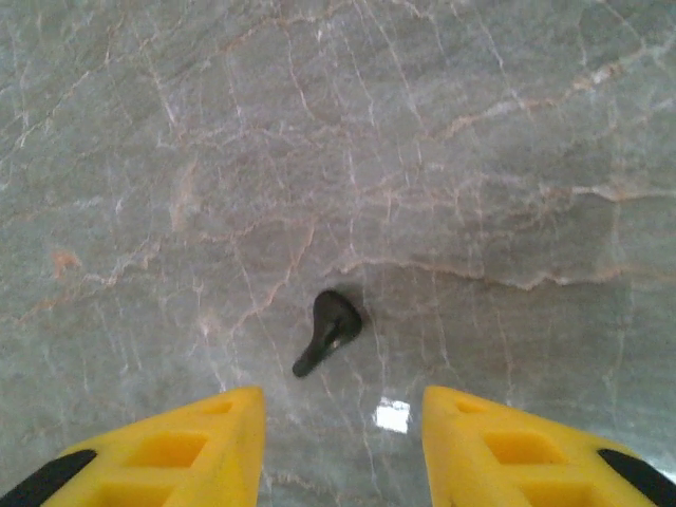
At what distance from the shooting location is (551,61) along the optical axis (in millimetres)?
94

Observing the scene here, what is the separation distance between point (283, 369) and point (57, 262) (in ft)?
0.389

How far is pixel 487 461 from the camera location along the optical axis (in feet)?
0.199

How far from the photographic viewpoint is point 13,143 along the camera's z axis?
18.0cm

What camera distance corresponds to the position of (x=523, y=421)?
7.2cm

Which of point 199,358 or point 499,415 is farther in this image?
point 199,358

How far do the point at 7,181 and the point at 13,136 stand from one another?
2.1 cm

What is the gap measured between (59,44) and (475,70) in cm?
15.8

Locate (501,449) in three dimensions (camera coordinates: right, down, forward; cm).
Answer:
(2.8, 3.5, 7.1)

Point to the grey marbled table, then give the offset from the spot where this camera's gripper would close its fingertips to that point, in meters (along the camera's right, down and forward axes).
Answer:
(475,158), offset (0.033, -0.058, 0.010)

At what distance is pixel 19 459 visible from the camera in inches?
8.58

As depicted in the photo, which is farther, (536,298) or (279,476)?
(279,476)

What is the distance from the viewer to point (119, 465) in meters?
0.060

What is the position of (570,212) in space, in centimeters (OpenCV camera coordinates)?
(5.4, -0.9, 9.7)

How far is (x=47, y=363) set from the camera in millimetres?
194

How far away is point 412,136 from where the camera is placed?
0.109 metres

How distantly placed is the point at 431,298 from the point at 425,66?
2.40 inches

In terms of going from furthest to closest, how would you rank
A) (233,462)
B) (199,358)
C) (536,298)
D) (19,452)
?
(19,452) → (199,358) → (536,298) → (233,462)
